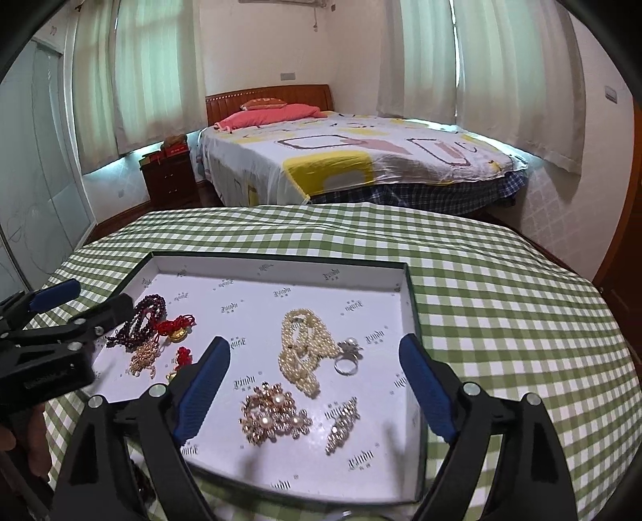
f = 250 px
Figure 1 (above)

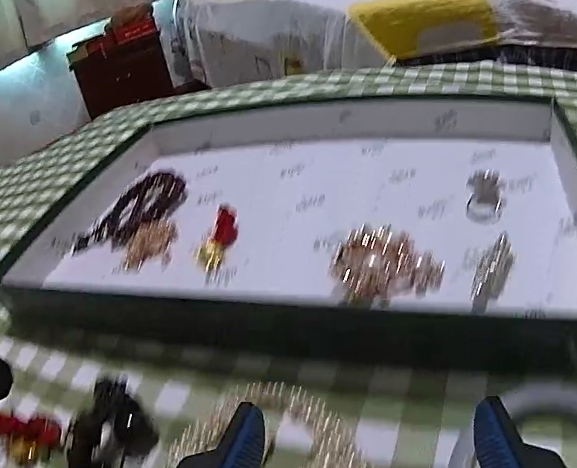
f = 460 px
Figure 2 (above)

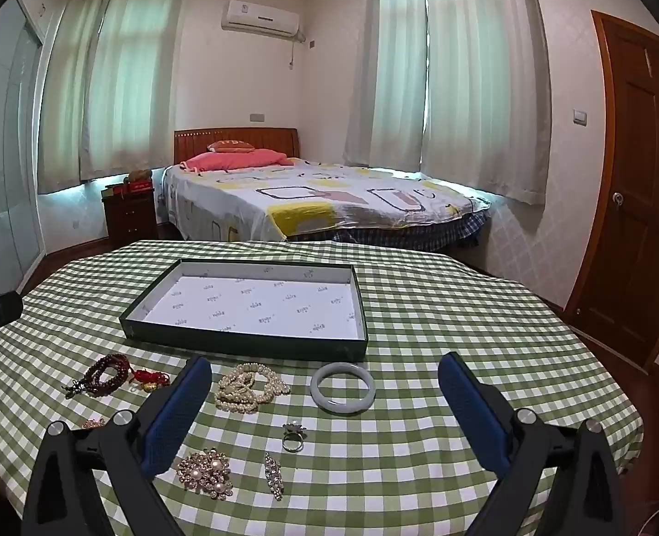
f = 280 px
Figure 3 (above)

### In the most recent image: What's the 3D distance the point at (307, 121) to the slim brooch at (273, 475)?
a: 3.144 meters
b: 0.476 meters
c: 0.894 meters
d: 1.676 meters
a

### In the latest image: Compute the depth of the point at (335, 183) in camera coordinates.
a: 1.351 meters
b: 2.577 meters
a

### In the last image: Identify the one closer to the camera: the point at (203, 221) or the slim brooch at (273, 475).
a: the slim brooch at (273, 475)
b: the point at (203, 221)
a

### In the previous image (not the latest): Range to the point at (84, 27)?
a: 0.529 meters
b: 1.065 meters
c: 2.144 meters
c

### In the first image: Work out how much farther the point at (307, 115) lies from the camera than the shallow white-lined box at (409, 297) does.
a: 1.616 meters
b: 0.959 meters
a

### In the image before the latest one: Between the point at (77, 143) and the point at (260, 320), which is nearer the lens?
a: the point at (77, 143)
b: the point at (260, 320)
b

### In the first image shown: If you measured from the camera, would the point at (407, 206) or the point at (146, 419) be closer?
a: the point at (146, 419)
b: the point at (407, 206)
a

